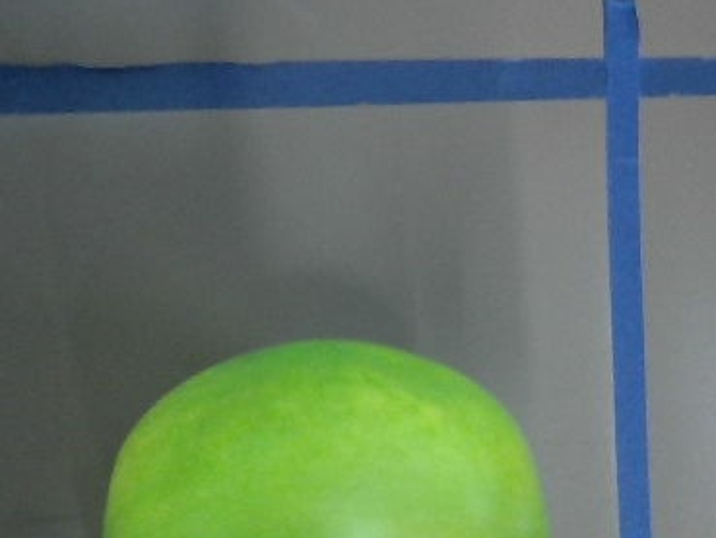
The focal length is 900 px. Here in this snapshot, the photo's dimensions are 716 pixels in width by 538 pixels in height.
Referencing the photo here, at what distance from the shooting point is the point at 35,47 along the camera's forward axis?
6.75 inches

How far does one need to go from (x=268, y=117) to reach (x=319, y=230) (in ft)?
0.088

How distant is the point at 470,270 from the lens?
0.215 meters

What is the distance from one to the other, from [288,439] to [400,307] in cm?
7.0

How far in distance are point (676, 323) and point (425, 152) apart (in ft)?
0.277

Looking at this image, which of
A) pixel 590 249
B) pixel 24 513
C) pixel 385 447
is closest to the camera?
pixel 385 447

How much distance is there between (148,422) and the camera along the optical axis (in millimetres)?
158

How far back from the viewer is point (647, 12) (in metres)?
0.232

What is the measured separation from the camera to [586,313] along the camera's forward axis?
0.752 feet

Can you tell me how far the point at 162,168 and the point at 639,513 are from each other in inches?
5.94

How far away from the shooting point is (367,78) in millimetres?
202

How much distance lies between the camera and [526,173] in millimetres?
220

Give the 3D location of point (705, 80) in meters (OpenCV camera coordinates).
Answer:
(0.090, -0.049, 0.241)

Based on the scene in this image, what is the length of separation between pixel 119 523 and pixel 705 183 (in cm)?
17.3

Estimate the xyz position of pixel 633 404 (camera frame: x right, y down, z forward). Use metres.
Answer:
(0.070, 0.035, 0.236)

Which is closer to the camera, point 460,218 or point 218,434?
point 218,434

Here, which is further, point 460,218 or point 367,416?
point 460,218

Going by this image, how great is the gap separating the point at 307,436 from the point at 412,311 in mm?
70

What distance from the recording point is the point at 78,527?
0.589 ft

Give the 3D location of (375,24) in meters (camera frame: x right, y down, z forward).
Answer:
(0.004, -0.055, 0.201)

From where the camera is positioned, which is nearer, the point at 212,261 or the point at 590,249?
the point at 212,261

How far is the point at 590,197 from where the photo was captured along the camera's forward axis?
228 millimetres

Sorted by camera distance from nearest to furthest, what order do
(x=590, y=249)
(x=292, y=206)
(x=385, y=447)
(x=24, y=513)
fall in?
1. (x=385, y=447)
2. (x=24, y=513)
3. (x=292, y=206)
4. (x=590, y=249)
